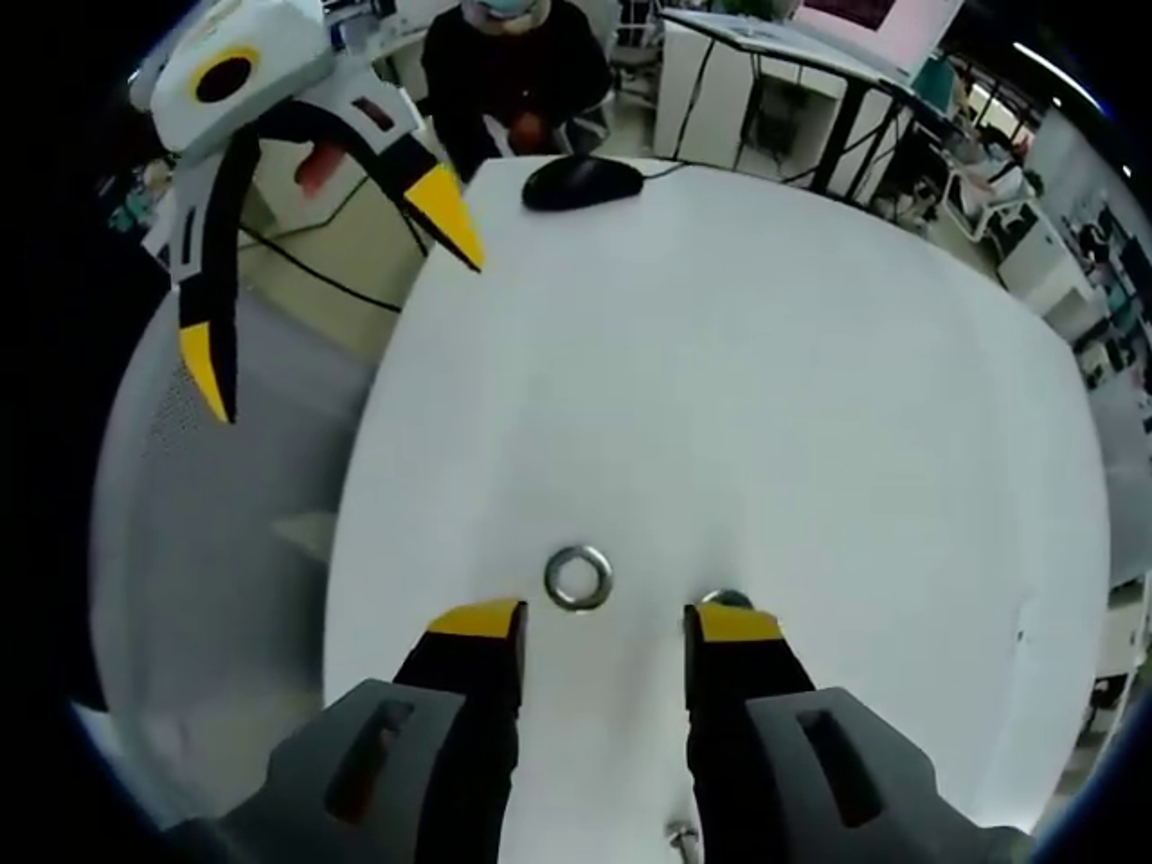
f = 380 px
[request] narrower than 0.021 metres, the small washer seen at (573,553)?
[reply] No.
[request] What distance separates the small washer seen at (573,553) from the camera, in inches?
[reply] About 7.4 inches.
